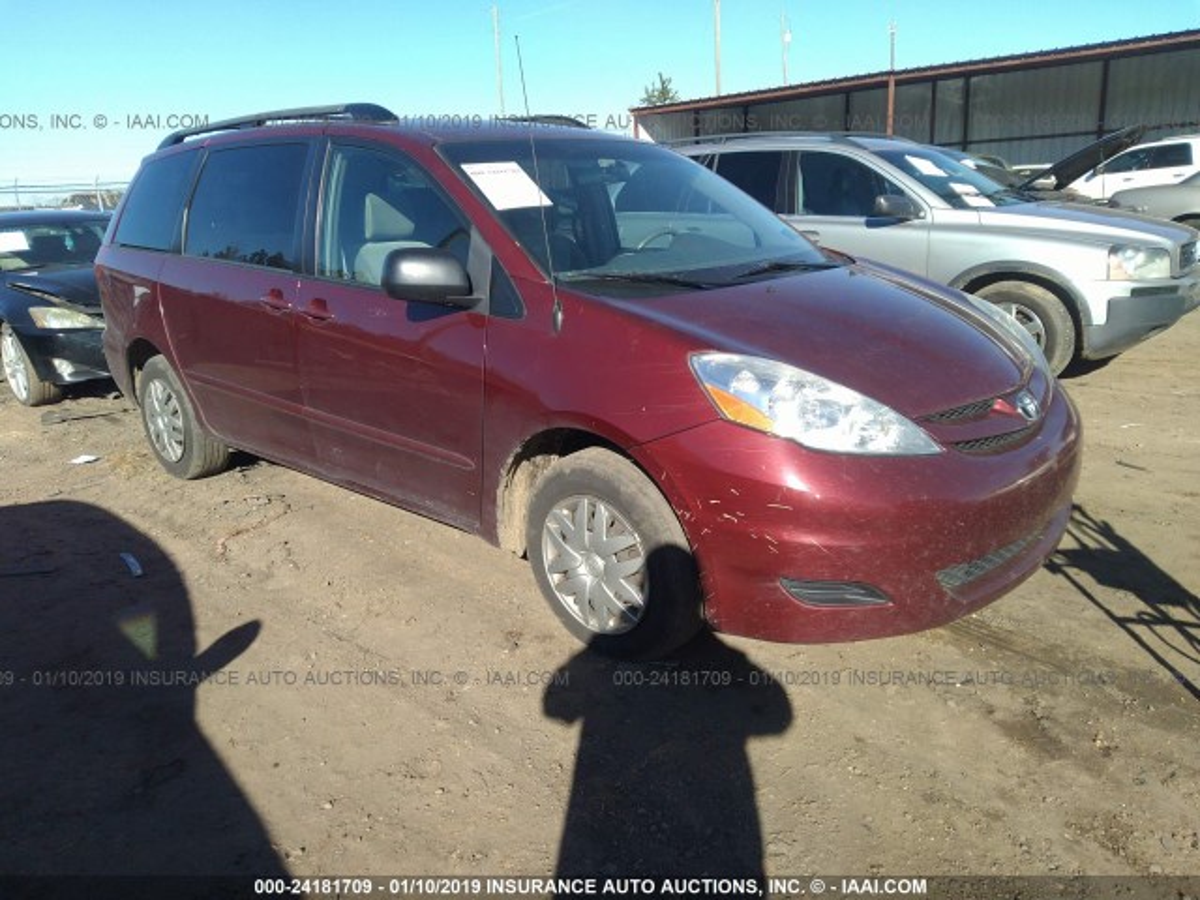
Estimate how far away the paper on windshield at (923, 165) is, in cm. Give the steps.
Endpoints: (906, 161), (946, 172)
Actual size: about 31.7 cm
Size in the image = sqrt((946 - 906)^2 + (172 - 161)^2) = 41 px
Focal length: about 890 px
Depth = focal length * actual size / size in the image = 890 * 31.7 / 41 = 688.1 cm
